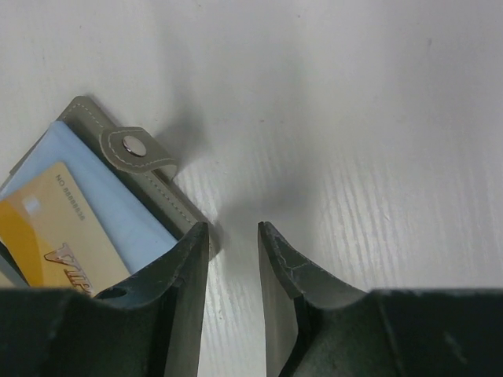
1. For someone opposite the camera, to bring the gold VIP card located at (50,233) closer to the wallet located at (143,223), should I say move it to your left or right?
Left
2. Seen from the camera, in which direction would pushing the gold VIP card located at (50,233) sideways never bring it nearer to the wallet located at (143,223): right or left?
Left
